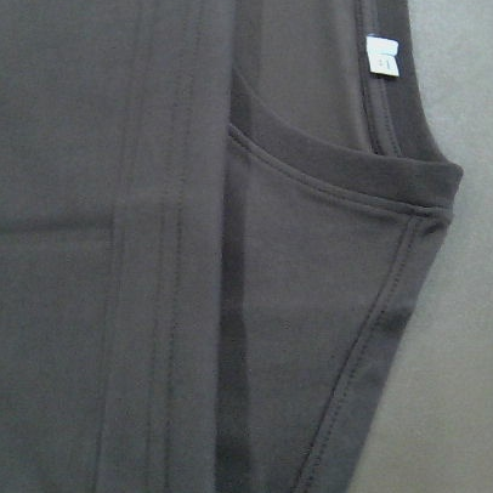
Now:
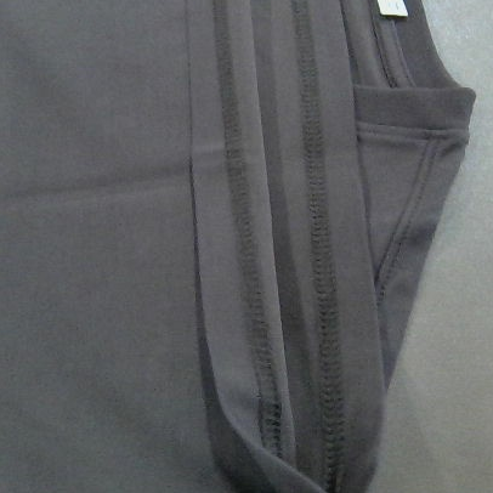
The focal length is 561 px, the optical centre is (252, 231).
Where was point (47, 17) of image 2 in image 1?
[9, 32]
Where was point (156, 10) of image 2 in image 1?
[129, 37]
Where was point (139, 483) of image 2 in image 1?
out of view
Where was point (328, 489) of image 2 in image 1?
out of view
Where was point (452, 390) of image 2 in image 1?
out of view
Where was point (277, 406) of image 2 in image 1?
out of view
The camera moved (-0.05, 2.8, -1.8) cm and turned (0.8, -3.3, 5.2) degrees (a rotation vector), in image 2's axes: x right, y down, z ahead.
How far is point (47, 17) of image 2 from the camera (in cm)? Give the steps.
In image 1: (9, 32)
Lens distortion: small
Corrected for the turn = (9, 32) rotated by (-0.8, 3.3, -5.2) degrees = (31, 66)
Shift in y = 66 - 17 = 49 px
Pixels from centre = 66 - 231 = -165 px
Depth = (focal length * move down - pixels from centre * move ahead) / shift = (561 * 2.8 - (-165) * (-1.8)) / 49 = (1570.8 - 297) / 49 = 1273.8 / 49 = 26.0 cm
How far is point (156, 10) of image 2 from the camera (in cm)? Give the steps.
In image 1: (129, 37)
Lens distortion: small
Corrected for the turn = (129, 37) rotated by (-0.8, 3.3, -5.2) degrees = (147, 58)
Shift in y = 58 - 10 = 48 px
Pixels from centre = 58 - 231 = -173 px
Depth = (focal length * move down - pixels from centre * move ahead) / shift = (561 * 2.8 - (-173) * (-1.8)) / 48 = (1570.8 - 311.4) / 48 = 1259.4 / 48 = 26.2 cm
